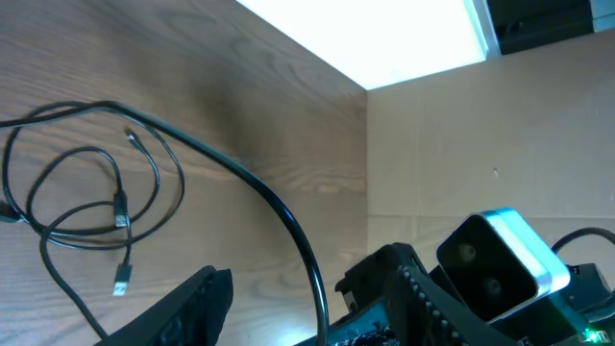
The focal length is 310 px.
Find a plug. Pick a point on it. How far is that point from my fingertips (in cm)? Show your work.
Where the fingertips would meet: pixel (306, 283), depth ≈ 9.5 cm
Plug: pixel (125, 268), depth ≈ 41.3 cm
Ahead = object depth − fingertip depth = 41.3 − 9.5 = 31.8 cm
Right of the fingertips ≈ -24.5 cm
Down from the fingertips ≈ 9.3 cm
Straight-line distance = √(ahead² + right² + down²) = √(31.8² + (-24.5)² + 9.3²) = 41.2 cm
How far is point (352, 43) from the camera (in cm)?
75.7
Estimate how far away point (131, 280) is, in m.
0.419
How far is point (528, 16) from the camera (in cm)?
71.6
